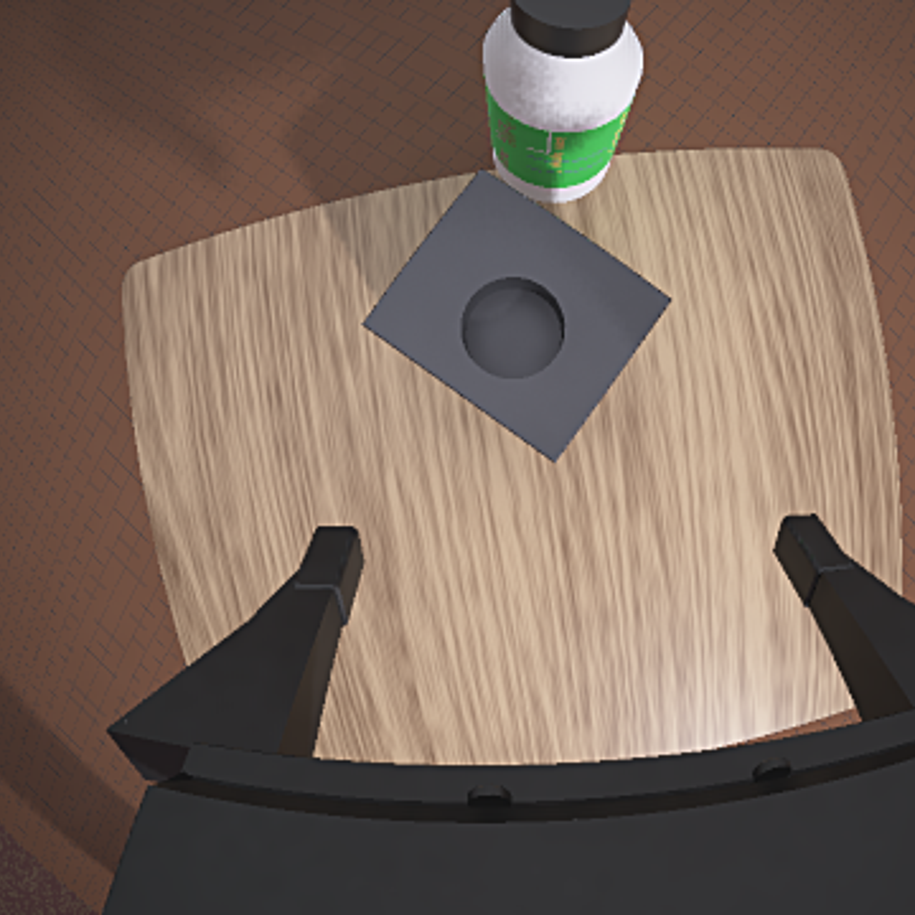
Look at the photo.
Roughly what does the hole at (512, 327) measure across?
0.026m
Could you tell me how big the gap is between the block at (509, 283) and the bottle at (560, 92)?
0.022m
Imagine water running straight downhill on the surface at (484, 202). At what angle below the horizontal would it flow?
0°
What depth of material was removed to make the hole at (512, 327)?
0.013m
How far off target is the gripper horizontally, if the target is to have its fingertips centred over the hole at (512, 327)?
0.050m
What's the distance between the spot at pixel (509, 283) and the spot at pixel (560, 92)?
0.054m
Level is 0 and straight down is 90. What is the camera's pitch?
83°
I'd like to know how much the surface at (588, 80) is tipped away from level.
63°
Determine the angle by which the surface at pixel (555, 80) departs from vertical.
27°
